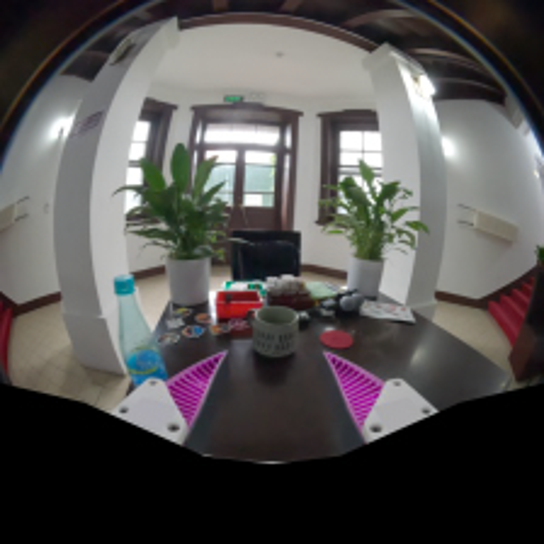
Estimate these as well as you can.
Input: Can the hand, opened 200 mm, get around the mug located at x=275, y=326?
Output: Yes
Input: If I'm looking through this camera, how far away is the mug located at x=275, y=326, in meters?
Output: 0.415 m
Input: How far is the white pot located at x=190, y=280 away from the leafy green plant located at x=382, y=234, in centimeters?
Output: 72.4 cm
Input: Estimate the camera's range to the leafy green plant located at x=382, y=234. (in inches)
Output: 29.4 in
